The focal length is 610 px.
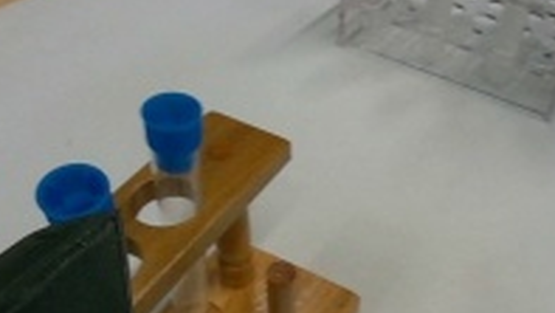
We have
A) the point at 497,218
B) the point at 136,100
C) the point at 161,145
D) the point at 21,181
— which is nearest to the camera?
the point at 161,145

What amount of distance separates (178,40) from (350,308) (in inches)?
9.88

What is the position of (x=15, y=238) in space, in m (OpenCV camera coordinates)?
(-0.120, 0.039, 0.304)

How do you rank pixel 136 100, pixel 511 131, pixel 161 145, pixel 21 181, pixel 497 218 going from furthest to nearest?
1. pixel 136 100
2. pixel 511 131
3. pixel 21 181
4. pixel 497 218
5. pixel 161 145

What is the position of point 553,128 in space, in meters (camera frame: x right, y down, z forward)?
(0.170, -0.018, 0.360)

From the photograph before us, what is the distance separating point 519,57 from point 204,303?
0.241 meters

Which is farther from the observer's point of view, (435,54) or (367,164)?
(435,54)

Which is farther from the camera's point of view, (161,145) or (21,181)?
(21,181)

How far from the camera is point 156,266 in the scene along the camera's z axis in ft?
0.591

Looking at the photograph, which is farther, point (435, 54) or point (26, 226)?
point (435, 54)

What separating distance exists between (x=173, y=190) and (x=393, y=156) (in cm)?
18.4

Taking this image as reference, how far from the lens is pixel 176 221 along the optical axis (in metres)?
0.192

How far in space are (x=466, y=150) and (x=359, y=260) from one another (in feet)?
0.347

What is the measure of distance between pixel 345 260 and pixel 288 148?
0.089 meters

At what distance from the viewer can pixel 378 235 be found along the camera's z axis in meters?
0.299

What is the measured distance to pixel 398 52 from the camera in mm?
413

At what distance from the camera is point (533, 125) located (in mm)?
362

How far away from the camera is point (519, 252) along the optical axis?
0.940 feet

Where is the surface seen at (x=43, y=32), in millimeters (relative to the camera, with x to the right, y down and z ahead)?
(-152, -81, 442)

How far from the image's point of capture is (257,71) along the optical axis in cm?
40.7

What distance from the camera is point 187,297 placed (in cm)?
23.1

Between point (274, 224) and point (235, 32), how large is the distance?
7.28 inches

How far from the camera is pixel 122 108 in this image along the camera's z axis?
379 millimetres
